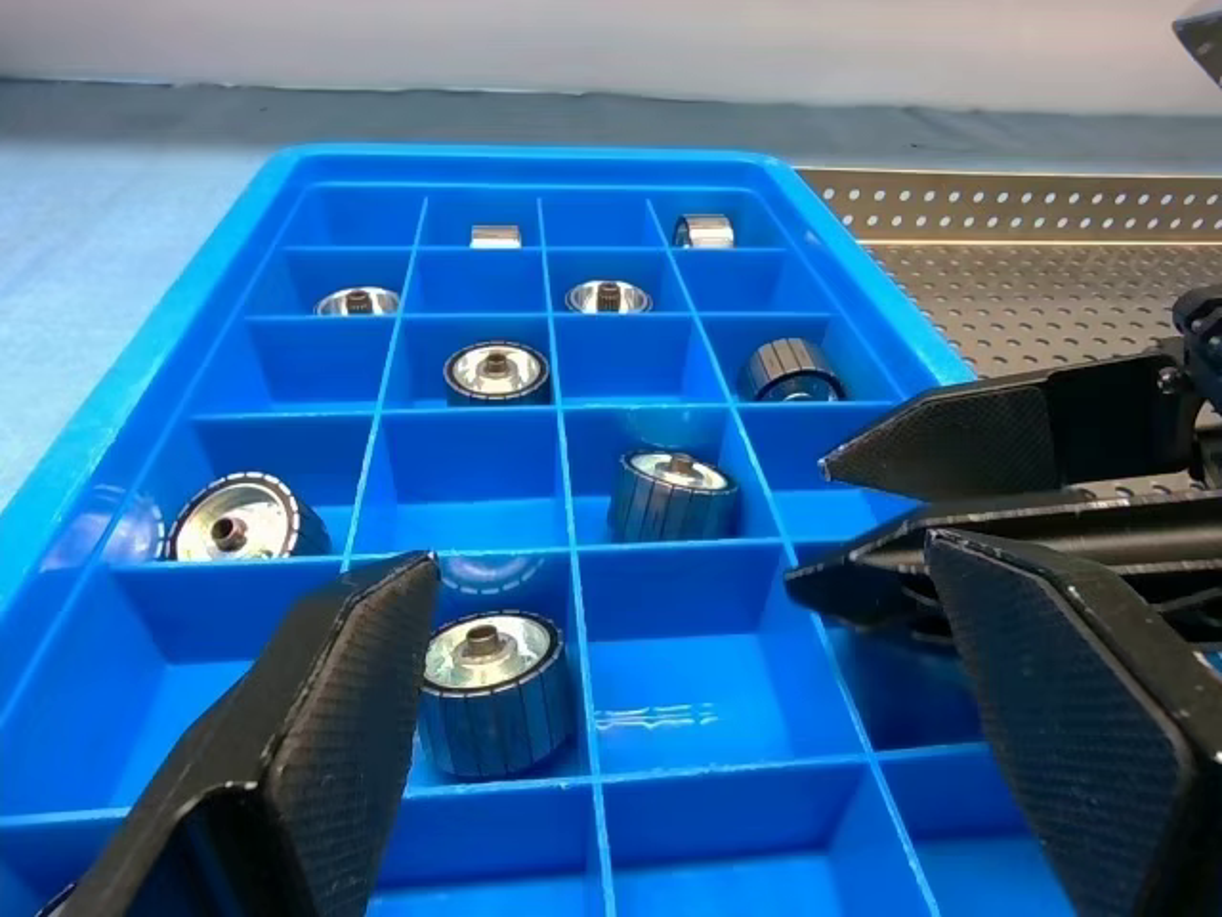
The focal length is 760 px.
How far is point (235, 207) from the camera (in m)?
0.270
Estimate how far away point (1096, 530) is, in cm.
11.9
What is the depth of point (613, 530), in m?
0.215
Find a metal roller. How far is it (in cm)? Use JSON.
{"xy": [673, 497], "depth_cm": 19.9}
